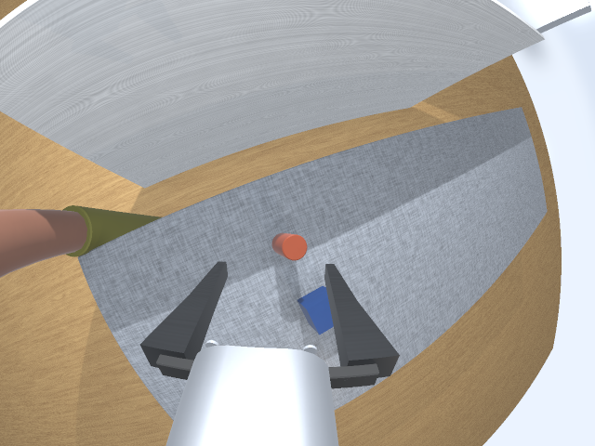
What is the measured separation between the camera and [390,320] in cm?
51.6

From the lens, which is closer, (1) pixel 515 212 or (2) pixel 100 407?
(1) pixel 515 212

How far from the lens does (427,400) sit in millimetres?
1588

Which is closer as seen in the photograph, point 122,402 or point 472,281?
point 472,281

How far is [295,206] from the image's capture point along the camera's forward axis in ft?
1.49

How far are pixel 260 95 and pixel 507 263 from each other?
99.4cm

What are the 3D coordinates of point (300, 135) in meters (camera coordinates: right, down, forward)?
(0.017, -0.460, 1.271)

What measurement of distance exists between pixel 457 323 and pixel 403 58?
193.3cm

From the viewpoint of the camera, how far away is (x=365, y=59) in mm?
611

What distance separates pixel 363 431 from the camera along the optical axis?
55.15 inches

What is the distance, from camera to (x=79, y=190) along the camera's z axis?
0.93m

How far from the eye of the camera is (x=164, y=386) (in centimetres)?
37.3

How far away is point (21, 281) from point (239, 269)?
5.001 ft

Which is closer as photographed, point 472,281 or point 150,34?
point 150,34

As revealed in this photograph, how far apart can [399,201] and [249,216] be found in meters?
0.32

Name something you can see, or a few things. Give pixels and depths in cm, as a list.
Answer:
- block (317, 309): 40.4 cm
- cylinder (289, 245): 36.8 cm

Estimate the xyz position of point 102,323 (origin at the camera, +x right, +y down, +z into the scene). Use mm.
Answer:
(-998, 517, 955)

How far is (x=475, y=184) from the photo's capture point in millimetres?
615
